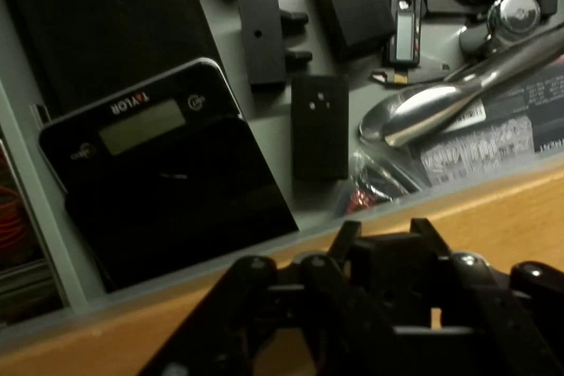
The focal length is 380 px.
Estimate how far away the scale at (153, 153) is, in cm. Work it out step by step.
True span ~ 14.6 cm
Edges: (73, 219), (255, 140)
Span in the image = sqrt((255 - 73)**2 + (219 - 140)**2) = 198 px
Distance = focal length * true span / span in the image = 380 * 14.6 / 198 = 28.0 cm
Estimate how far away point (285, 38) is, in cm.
33.8
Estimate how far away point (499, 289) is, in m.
0.103
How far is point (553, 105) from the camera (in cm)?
33.9
